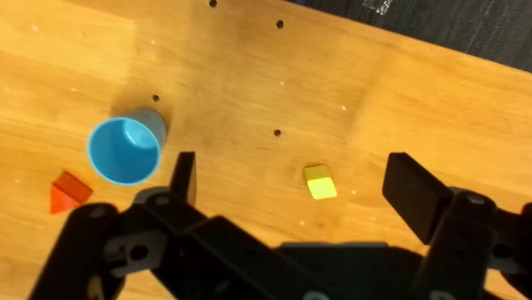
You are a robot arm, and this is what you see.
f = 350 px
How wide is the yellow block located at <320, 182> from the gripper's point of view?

32 mm

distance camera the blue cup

454 mm

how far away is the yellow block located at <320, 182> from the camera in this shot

443 mm

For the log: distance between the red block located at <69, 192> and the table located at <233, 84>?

257 mm

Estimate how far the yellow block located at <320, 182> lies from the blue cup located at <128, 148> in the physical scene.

249 mm

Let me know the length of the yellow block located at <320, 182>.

45 mm

